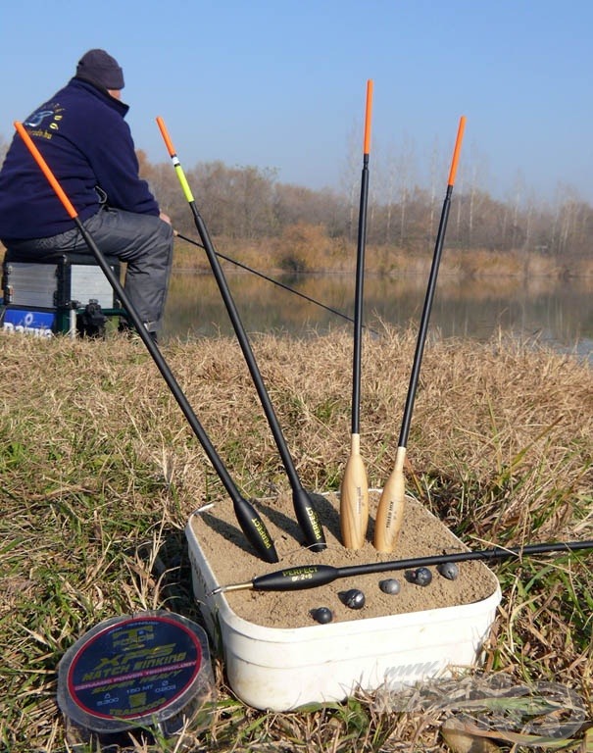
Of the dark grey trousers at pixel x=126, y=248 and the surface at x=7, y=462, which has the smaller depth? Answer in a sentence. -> Comparing how far the dark grey trousers at pixel x=126, y=248 and the surface at x=7, y=462 are from the camera, the nearer is the surface at x=7, y=462.
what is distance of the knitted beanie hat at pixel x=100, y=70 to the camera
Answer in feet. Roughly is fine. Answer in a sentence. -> The depth at the knitted beanie hat at pixel x=100, y=70 is 14 feet.
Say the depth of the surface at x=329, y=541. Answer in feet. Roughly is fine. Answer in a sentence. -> From the viewpoint of this photo, the surface at x=329, y=541 is 7 feet away.
